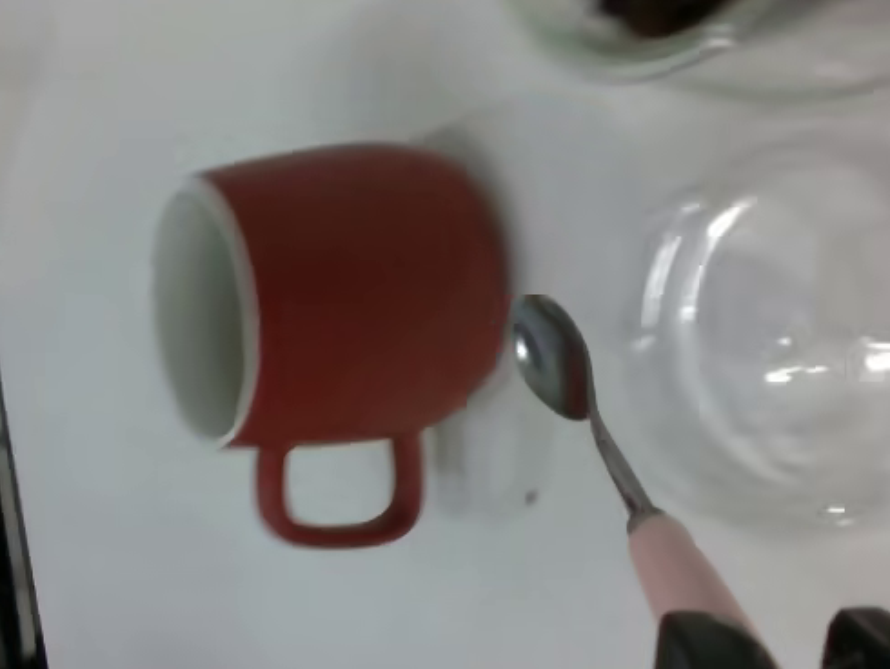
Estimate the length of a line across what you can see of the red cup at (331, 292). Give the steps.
Actual size ≈ 12.3 cm
Opposite edges: (320, 147), (351, 546)
Apparent size = √((351 - 320)² + (546 - 147)²) = 400 px
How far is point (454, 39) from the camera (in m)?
0.347
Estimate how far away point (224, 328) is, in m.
0.350
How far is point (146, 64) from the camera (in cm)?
56.1
